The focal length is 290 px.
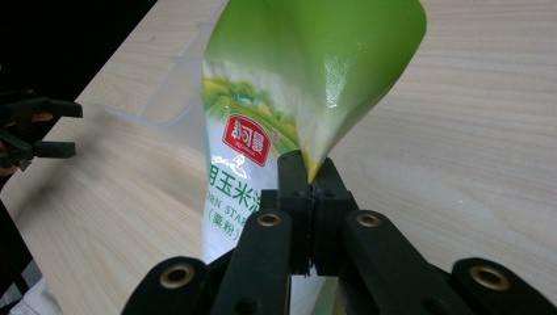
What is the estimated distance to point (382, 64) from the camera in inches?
3.24

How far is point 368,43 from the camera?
0.081 m

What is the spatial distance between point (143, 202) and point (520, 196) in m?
0.334

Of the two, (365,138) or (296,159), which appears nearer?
(296,159)

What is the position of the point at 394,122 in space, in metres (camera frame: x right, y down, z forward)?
(0.095, -0.029, 0.231)

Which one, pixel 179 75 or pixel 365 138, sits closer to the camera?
pixel 365 138

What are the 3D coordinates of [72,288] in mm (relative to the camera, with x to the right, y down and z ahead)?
(-221, 141, 306)

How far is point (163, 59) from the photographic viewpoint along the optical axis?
46.7cm

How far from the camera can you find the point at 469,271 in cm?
5.8

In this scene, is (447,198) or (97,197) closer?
(447,198)

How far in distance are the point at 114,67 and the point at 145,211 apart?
37.4cm

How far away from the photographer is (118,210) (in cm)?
33.4

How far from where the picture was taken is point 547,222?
160 mm

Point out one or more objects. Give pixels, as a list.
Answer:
- bag [289, 112]
- clear container [178, 99]

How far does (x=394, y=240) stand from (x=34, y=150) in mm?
433

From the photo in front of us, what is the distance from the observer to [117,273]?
28.7 cm

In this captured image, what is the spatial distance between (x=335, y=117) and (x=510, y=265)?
0.152 meters

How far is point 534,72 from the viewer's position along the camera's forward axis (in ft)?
0.662
